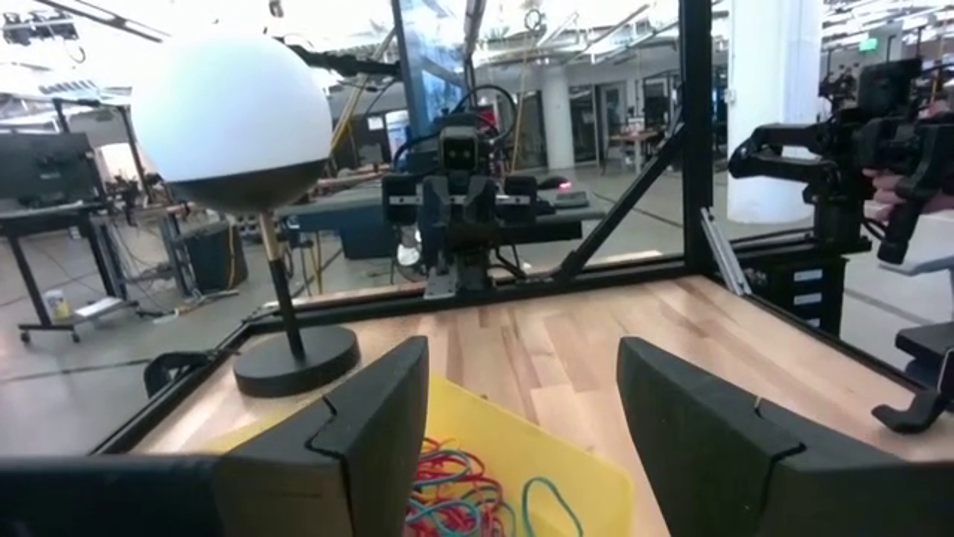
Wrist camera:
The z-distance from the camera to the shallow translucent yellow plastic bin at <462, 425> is 343 millimeters.
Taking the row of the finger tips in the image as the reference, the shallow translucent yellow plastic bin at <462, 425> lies below it.
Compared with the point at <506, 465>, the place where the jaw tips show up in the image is higher.
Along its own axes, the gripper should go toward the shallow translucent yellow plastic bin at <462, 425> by 24 millimeters to the left and 163 millimeters down.
